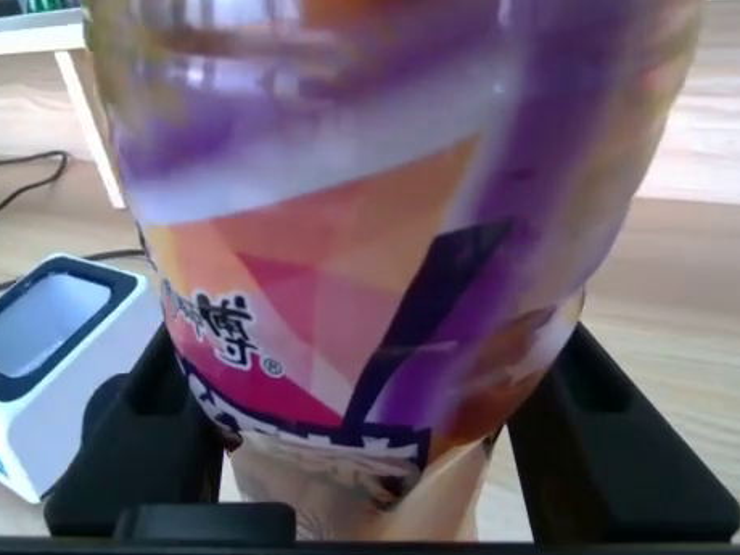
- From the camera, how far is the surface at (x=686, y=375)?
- 10.8 inches
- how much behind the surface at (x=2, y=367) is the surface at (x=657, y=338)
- 2.4 inches
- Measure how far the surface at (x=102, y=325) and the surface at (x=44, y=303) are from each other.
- 2.0 inches
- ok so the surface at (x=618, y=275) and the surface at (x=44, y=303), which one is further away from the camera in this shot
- the surface at (x=618, y=275)
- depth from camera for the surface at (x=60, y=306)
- 10.4 inches
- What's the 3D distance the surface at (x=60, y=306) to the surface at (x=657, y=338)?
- 12.6 inches
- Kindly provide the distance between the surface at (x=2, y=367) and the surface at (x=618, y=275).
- 13.7 inches
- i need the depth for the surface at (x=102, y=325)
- 9.6 inches
